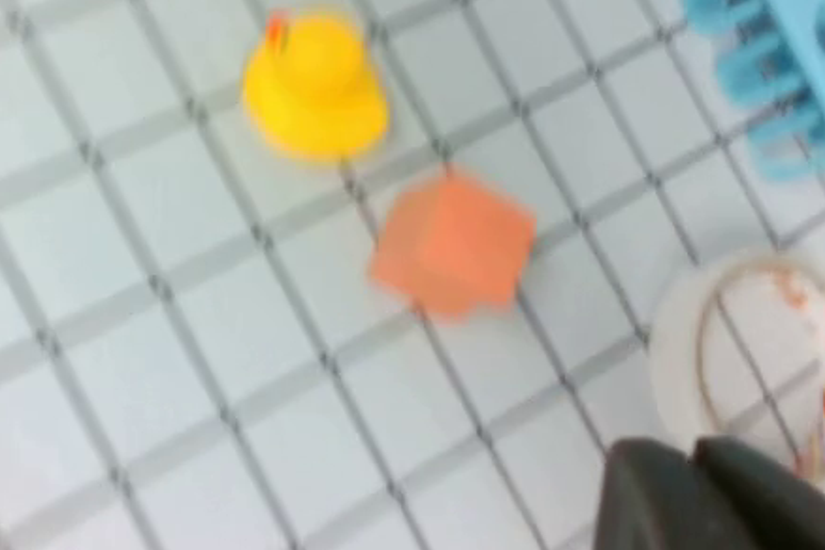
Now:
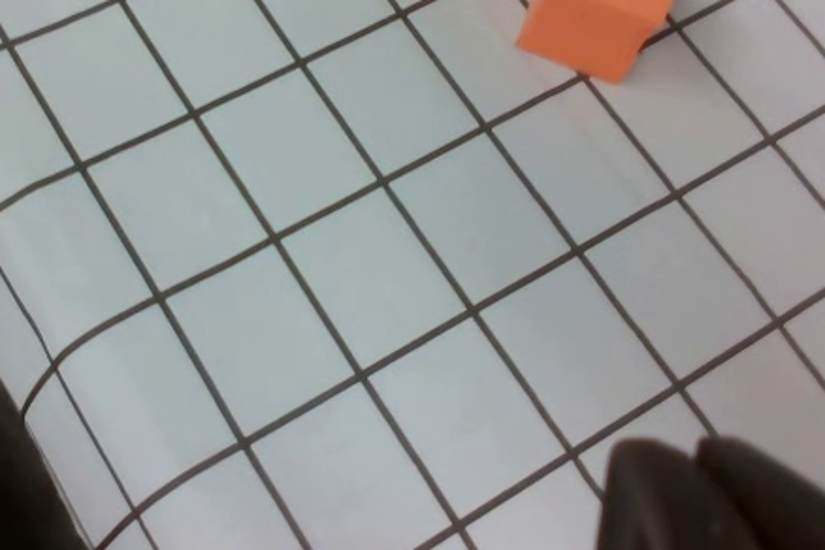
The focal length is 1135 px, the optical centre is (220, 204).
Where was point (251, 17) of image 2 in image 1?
[117, 234]
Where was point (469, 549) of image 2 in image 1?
out of view
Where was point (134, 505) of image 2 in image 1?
out of view
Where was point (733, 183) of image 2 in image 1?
[531, 427]
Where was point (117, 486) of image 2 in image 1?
out of view
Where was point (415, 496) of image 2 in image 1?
out of view
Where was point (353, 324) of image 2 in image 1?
out of view
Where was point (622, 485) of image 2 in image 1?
on the gripper
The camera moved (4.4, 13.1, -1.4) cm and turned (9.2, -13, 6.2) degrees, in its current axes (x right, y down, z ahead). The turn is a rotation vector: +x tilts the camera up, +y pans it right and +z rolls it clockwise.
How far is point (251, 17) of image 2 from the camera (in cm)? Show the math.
Match in image 1: (117, 234)
Lens distortion: small
With the camera's turn undone = (117, 234) rotated by (-9.2, 13, -6.2) degrees = (390, 417)
Disparity in y = 417 − 17 = 400 px
Pixels from centre = 417 − 204 = 213 px
Depth = (focal length × move down − pixels from centre × move ahead) ÷ disparity = (1135 × 13.1 − 213 × (-1.4)) ÷ 400 = (14868.5 − (-298.2)) ÷ 400 = 15166.7 ÷ 400 = 37.9 cm
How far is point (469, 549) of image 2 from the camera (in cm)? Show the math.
Match in image 1: out of view, so can't triangulate
Depth by eye ≈ 32.1 cm
